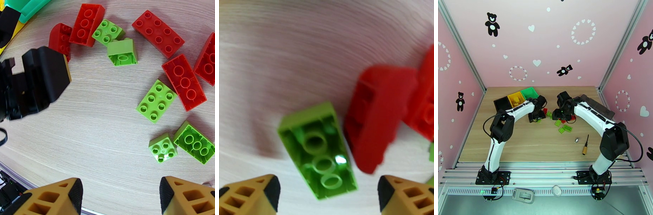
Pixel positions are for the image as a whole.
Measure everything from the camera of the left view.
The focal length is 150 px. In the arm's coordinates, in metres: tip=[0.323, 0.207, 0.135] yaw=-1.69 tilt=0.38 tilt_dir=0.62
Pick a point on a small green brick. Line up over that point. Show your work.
Small green brick: pixel (163, 147)
Going straight down, the gripper lands at: (143, 128)
Offset right in the image ~ 0.029 m
Offset up in the image ~ -0.019 m
Image right, in the arm's axes = (cos(yaw), sin(yaw)) = (cos(-1.69), sin(-1.69)) = (-0.119, -0.993)
Image up, in the arm's axes = (-sin(yaw), cos(yaw)) = (0.993, -0.119)
Move = offset right * image right + offset up * image up = 0.029 * (-0.119, -0.993) + (-0.019) * (0.993, -0.119) = (-0.022, -0.027) m
Target = tip + move = (0.323, 0.207) + (-0.022, -0.027) = (0.301, 0.180) m
Distance to move = sqrt((-0.022)**2 + (-0.027)**2) = 0.035 m
Already lined up (within 0.02 m)? 0.035 >= 0.02, so no
